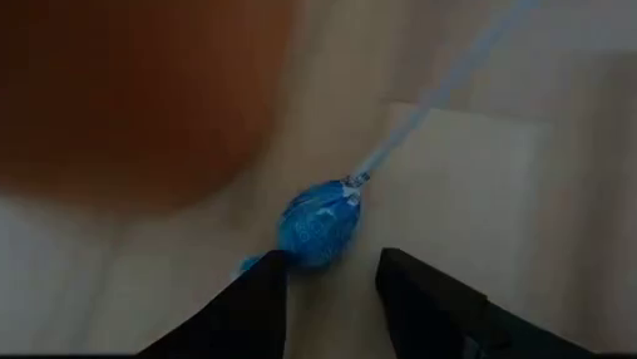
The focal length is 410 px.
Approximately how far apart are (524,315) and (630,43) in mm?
81

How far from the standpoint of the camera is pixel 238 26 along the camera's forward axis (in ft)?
0.464

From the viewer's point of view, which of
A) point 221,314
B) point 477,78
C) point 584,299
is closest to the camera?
point 221,314

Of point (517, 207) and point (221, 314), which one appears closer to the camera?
point (221, 314)

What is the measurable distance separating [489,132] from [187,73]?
99 millimetres

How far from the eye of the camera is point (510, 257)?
10.6cm

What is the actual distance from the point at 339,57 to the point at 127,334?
10.8 centimetres

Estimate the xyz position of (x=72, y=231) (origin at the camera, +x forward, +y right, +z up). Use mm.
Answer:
(129, -82, -17)

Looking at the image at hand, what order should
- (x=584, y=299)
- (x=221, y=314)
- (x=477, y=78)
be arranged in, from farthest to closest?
1. (x=477, y=78)
2. (x=584, y=299)
3. (x=221, y=314)

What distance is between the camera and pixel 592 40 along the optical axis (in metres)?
0.121

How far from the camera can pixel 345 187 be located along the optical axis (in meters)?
0.112

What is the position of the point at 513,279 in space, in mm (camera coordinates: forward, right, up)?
(105, 49, -25)

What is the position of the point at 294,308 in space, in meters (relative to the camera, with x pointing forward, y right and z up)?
(0.111, -0.007, -0.036)

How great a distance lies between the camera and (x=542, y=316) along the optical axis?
0.101m

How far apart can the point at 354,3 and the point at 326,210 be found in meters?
0.074

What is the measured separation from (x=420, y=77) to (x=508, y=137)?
0.031 m

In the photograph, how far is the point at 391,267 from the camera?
0.096 metres

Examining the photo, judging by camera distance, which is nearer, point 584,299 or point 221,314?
point 221,314

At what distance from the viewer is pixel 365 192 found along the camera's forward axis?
11.7 centimetres

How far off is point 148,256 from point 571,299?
116mm

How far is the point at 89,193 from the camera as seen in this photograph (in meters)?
0.132

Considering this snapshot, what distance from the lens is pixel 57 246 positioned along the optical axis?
128 millimetres

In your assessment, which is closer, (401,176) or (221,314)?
(221,314)
